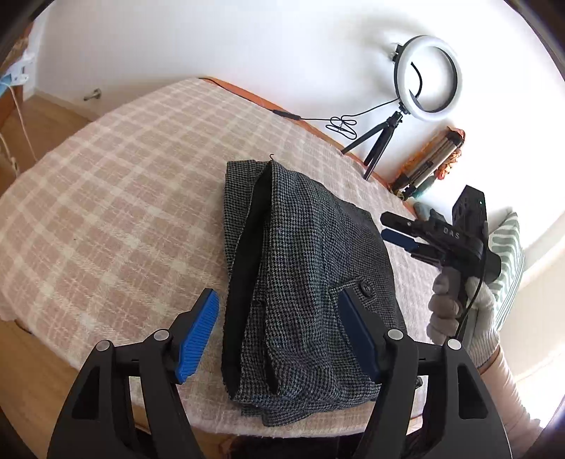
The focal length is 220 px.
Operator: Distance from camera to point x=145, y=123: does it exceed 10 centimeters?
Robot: Yep.
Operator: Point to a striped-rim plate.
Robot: Not in view.
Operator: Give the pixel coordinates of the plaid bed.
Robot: x=116, y=219
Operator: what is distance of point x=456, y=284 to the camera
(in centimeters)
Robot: 18.8 centimeters.
